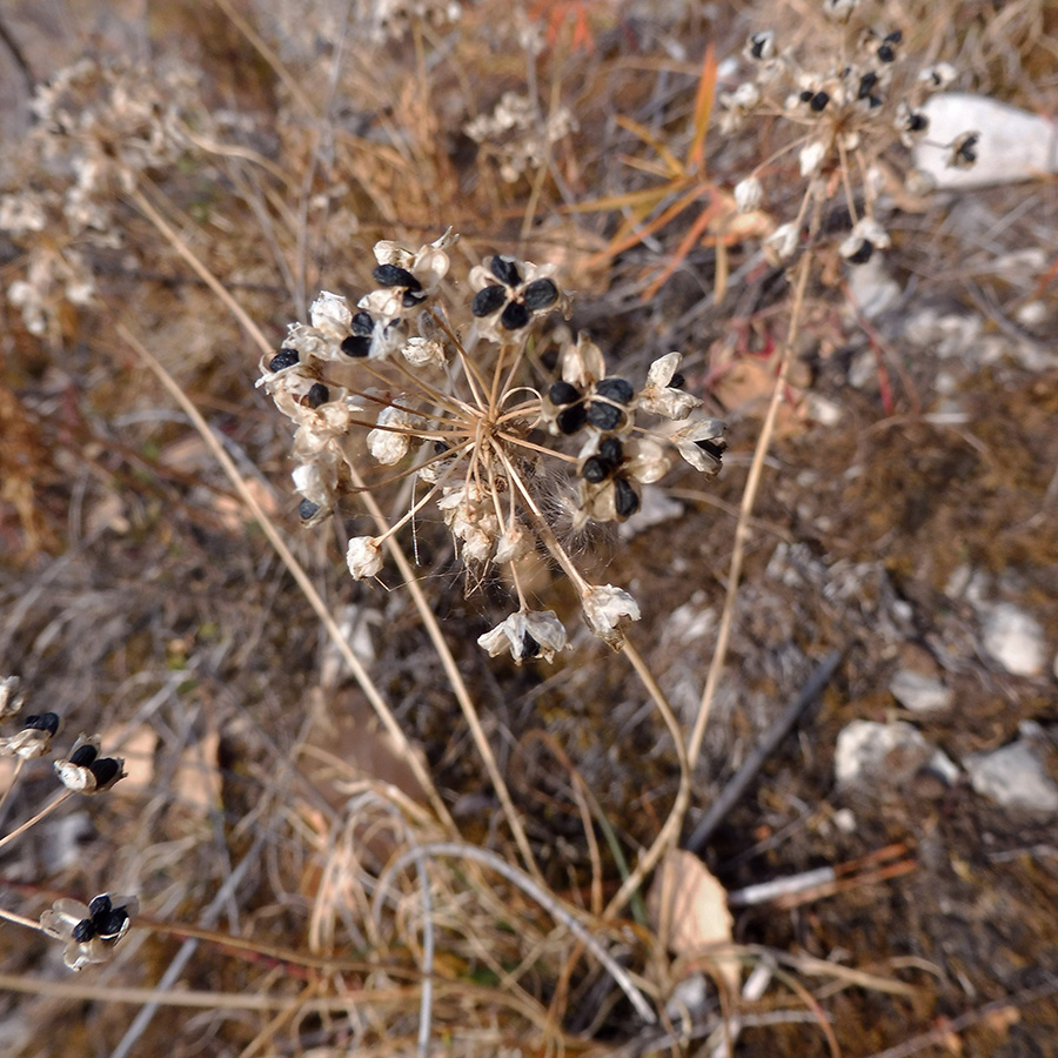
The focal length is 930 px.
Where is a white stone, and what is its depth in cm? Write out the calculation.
Pixel: (879, 752)
Edges: (834, 757), (932, 748)
Span in pixels = √((932 − 834)² + (757 − 748)²) = 98 px
Real span ≈ 1.9 cm
Depth = focal length × real span ÷ span in pixels = 930 × 1.9 ÷ 98 = 18.0 cm
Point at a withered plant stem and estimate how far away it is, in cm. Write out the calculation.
Pixel: (747, 507)
Edges: (681, 822), (817, 206)
Span in pixels = √((817 − 681)² + (822 − 206)²) = 631 px
Real span ≈ 10.4 cm
Depth = focal length × real span ÷ span in pixels = 930 × 10.4 ÷ 631 = 15.3 cm
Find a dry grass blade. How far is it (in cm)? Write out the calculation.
Pixel: (528, 891)
Edges: (410, 849), (655, 1016)
Span in pixels = √((655 − 410)² + (1016 − 849)²) = 297 px
Real span ≈ 5.3 cm
Depth = focal length × real span ÷ span in pixels = 930 × 5.3 ÷ 297 = 16.6 cm
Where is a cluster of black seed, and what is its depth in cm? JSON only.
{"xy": [513, 295], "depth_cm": 10.9}
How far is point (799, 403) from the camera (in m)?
0.213
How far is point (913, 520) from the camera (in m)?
0.197
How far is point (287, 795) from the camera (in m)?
0.211
